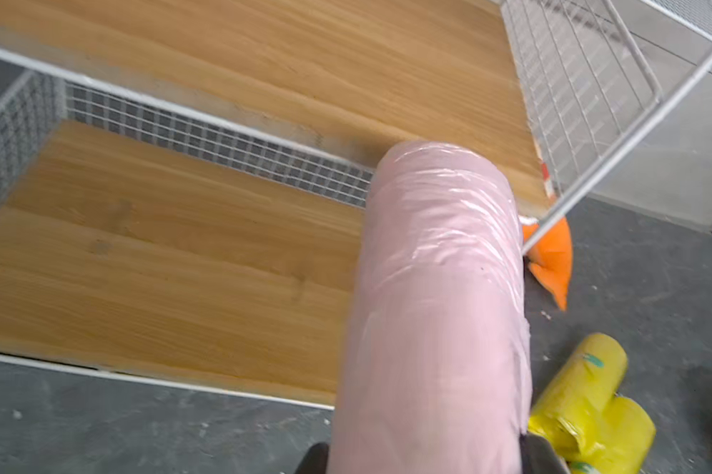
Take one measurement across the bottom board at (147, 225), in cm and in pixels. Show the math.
Real span ~ 19.0 cm
Edges: (124, 371), (160, 147)
Apparent span = sqrt((160 - 124)**2 + (371 - 147)**2) = 227 px
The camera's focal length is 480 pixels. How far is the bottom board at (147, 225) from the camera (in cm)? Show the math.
Distance = focal length * real span / apparent span = 480 * 19.0 / 227 = 40.2 cm
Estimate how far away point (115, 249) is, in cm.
36.8
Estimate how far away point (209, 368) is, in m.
0.350
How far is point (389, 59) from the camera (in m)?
0.245
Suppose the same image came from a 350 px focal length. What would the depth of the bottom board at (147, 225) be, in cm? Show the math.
Distance = focal length * real span / apparent span = 350 * 19.0 / 227 = 29.3 cm
